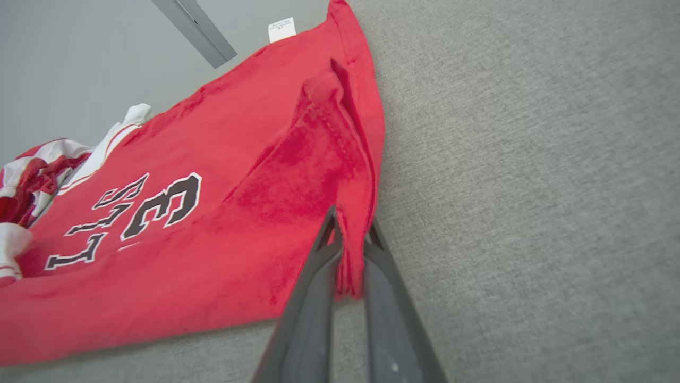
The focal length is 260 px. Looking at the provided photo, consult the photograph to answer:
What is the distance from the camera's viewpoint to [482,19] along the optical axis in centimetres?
16.6

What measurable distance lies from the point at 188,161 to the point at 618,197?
259 mm

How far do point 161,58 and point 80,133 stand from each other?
0.36 metres

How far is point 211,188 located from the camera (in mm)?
183

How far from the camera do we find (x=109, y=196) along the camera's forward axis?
23.9 cm

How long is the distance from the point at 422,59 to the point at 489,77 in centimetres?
4.6

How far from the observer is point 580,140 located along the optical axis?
0.354 feet

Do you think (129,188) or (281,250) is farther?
(129,188)

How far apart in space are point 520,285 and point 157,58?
79.5 centimetres

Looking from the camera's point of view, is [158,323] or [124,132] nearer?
[158,323]

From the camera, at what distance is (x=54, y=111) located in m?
0.66

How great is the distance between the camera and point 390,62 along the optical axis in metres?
0.18

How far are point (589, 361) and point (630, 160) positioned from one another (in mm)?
77

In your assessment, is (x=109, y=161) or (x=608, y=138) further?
(x=109, y=161)

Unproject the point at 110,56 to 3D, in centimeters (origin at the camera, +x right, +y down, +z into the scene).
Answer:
(-53.1, -31.2, 58.4)

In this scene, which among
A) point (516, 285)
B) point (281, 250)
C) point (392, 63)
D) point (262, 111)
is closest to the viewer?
point (516, 285)

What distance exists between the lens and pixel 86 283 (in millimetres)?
174

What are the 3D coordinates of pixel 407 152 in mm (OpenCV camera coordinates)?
(36, -20, 138)

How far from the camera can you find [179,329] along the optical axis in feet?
0.45

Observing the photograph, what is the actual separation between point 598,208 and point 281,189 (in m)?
0.13

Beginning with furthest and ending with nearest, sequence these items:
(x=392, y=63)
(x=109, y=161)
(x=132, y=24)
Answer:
(x=132, y=24) → (x=109, y=161) → (x=392, y=63)

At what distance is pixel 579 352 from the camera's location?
8.1 centimetres

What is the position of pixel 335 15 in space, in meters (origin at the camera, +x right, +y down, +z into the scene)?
(-0.003, -0.150, 0.222)
